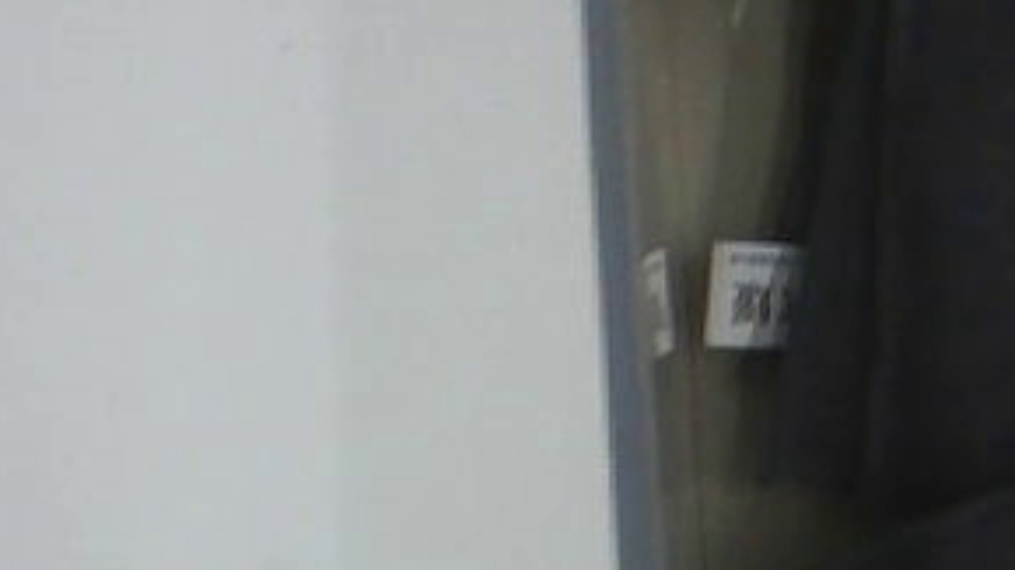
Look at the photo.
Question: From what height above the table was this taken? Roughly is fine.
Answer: 43 centimeters

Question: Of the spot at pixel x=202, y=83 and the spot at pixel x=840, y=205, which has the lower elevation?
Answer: the spot at pixel x=202, y=83

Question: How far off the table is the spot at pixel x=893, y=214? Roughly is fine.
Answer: 3 centimeters

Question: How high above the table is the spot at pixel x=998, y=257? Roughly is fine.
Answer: 3 centimeters

